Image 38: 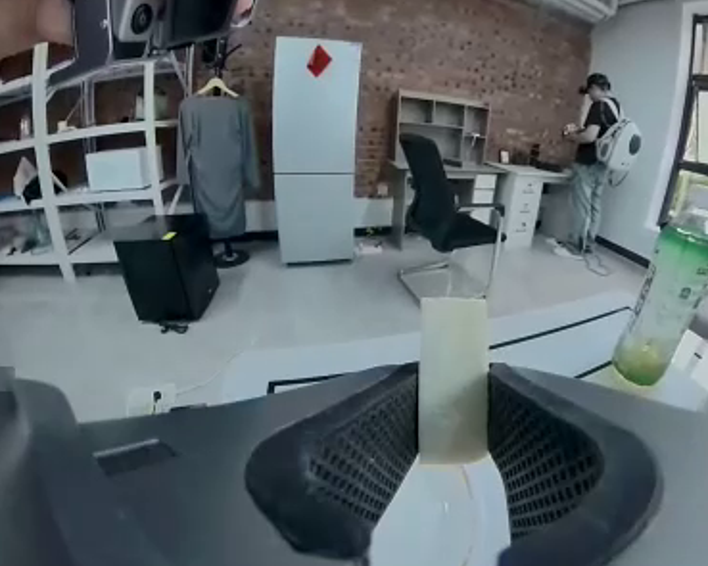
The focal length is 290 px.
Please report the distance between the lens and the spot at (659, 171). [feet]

5.1 feet

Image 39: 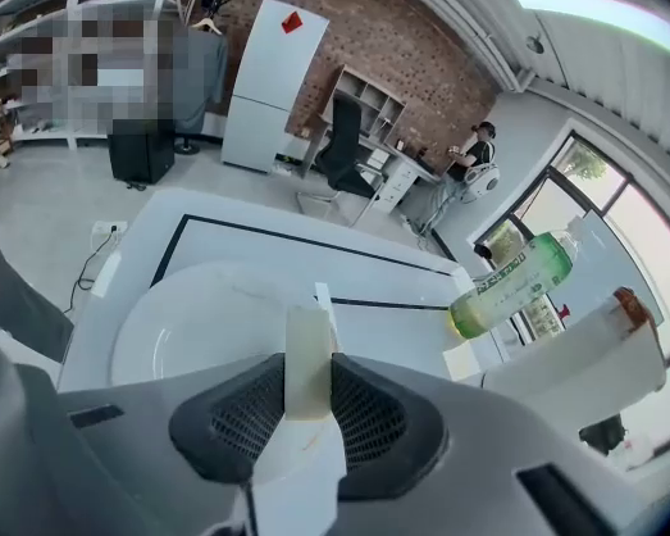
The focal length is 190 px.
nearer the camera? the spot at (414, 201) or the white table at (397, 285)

the white table at (397, 285)

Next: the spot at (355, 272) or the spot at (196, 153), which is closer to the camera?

the spot at (355, 272)

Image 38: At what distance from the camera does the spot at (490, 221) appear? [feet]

8.1 feet

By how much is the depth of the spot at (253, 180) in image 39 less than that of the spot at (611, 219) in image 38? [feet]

1.7 feet

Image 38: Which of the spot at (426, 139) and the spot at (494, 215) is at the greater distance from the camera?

the spot at (494, 215)

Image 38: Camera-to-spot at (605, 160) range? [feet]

5.1 feet

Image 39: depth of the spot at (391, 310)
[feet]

0.8 feet

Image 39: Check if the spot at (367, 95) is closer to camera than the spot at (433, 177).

yes

